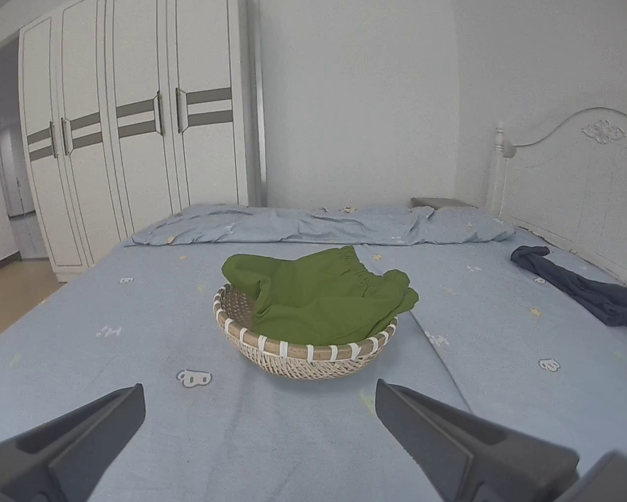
[request] Could you estimate how far the spot at column 242, row 362 is from the camera, in centimeters? No need to be exact.
[reply] 35 cm.
[request] Answer this for the image: the spot at column 132, row 452 closer to the camera than the spot at column 150, row 249? Answer yes or no.
[reply] Yes.
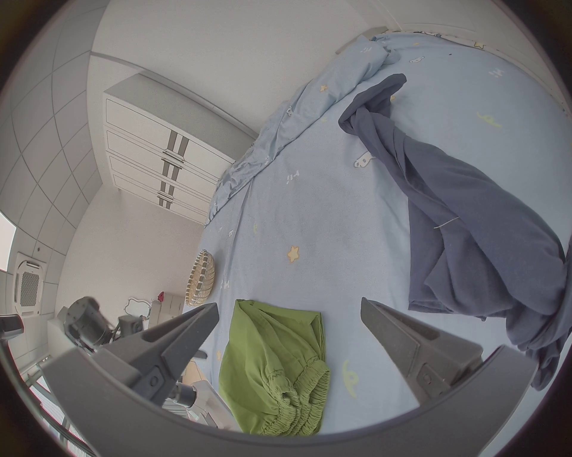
[request] Could you estimate how far the spot at column 326, row 266 is from the camera, in centimeters? No need to be exact.
[reply] 24 cm.
[request] Answer this for the image: the spot at column 149, row 234 closer to the camera than the spot at column 314, row 212? Answer yes or no.
[reply] No.
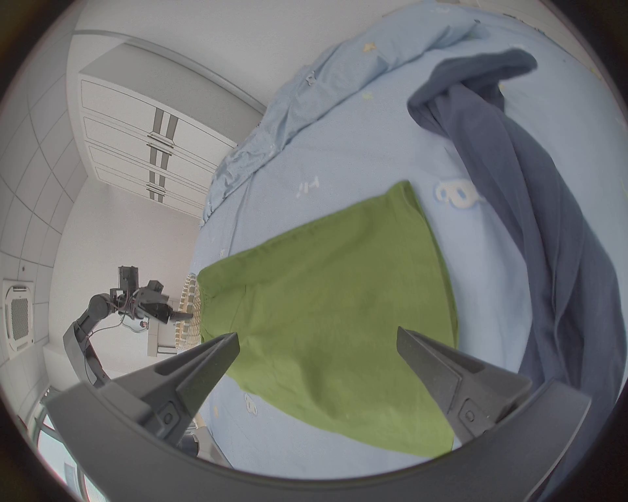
[request] Could you estimate how far the spot at column 302, row 109 is from the camera, in centimeters? No need to be exact.
[reply] 35 cm.
[request] Answer this for the image: the spot at column 310, row 304 closer to the camera than the spot at column 217, row 226? Answer yes or no.
[reply] Yes.
